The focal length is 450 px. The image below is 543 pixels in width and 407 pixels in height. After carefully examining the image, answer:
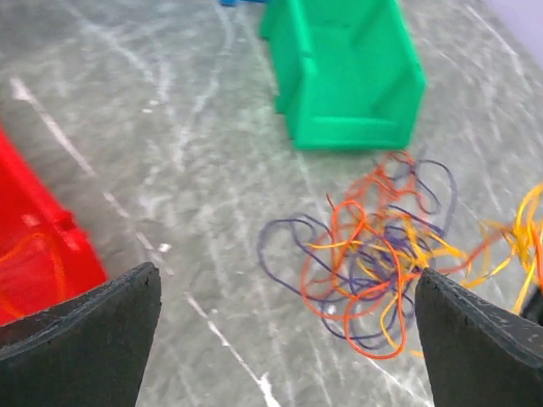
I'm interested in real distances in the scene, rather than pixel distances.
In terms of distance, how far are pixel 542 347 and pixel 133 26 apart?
16.83 inches

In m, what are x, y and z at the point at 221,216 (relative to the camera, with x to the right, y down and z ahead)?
(-0.040, 0.011, 0.371)

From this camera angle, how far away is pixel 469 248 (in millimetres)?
441

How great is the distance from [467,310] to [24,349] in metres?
0.09

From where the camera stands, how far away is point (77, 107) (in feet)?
1.22

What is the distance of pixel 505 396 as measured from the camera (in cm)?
7.8

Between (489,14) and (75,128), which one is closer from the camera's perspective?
(75,128)

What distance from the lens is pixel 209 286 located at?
0.34 m

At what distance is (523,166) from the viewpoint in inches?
20.54

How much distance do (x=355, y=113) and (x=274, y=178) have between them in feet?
0.41

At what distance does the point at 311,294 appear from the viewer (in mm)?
367

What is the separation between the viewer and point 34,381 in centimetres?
8.2

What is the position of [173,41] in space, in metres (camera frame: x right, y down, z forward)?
(-0.089, -0.150, 0.429)

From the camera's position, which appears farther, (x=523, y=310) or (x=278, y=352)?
(x=523, y=310)

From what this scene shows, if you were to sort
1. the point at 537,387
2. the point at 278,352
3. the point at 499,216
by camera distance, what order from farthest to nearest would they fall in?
1. the point at 499,216
2. the point at 278,352
3. the point at 537,387

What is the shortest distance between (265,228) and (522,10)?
0.55m

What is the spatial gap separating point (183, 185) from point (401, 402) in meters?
0.25

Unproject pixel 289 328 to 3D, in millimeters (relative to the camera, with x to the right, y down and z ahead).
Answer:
(14, 99, 349)

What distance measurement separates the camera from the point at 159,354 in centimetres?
31.3

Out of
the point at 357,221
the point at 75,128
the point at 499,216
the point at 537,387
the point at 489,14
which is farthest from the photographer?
the point at 489,14

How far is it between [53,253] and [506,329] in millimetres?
297

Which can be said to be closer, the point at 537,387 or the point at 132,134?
the point at 537,387

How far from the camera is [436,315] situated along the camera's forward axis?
12.1 cm
